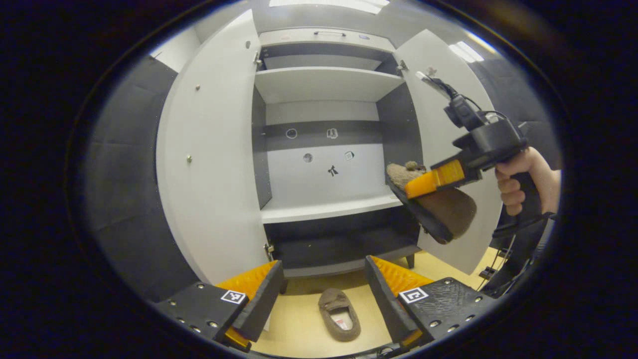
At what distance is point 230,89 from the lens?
20.9 cm

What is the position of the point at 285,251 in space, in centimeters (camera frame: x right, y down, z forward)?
(-11.5, 27.3, 49.4)

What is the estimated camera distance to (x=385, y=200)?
0.406 meters

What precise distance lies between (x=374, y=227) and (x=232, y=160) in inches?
22.97

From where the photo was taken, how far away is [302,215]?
363mm

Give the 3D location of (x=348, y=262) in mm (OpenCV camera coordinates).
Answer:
(85, 268, 407)

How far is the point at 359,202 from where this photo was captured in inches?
16.59

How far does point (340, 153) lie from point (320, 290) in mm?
564

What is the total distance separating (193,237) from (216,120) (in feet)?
0.583

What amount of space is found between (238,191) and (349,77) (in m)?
0.486

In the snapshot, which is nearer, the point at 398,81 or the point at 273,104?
the point at 398,81

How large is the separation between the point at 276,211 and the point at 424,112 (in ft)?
1.739

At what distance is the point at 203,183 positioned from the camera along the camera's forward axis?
0.506 feet

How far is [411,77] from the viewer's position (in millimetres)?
338

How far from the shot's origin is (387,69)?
1.418 ft

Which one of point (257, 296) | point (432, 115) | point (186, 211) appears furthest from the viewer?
point (432, 115)

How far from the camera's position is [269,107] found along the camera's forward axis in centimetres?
54.5

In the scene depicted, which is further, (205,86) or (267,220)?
(267,220)

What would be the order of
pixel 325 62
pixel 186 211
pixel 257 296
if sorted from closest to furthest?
pixel 257 296 → pixel 186 211 → pixel 325 62

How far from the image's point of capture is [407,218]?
490mm

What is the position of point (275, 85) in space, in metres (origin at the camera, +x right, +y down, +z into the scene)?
(-0.143, -0.357, 0.420)

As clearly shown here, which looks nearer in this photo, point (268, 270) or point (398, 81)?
point (268, 270)

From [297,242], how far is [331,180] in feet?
0.965
